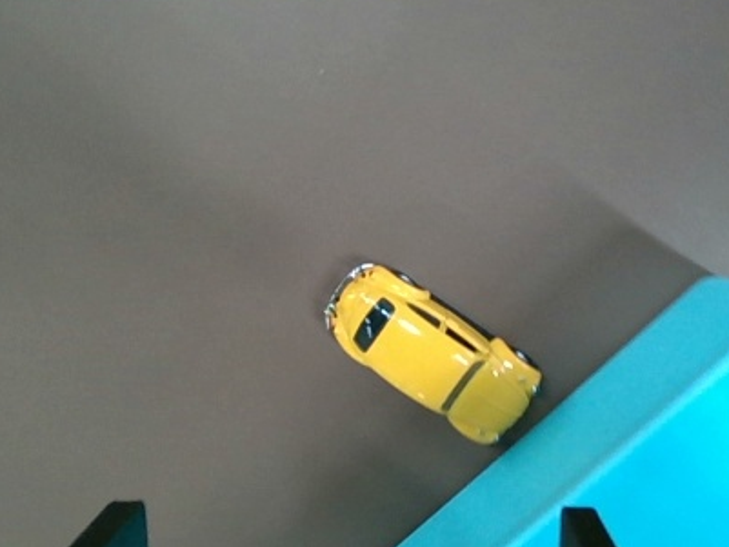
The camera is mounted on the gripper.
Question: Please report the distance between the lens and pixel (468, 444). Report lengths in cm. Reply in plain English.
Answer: The distance between the lens and pixel (468, 444) is 36.6 cm.

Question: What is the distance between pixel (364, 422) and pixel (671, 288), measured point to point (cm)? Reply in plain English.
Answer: As the crow flies, pixel (364, 422) to pixel (671, 288) is 17.0 cm.

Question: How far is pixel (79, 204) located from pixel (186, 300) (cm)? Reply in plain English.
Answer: The vector from pixel (79, 204) to pixel (186, 300) has a length of 7.2 cm.

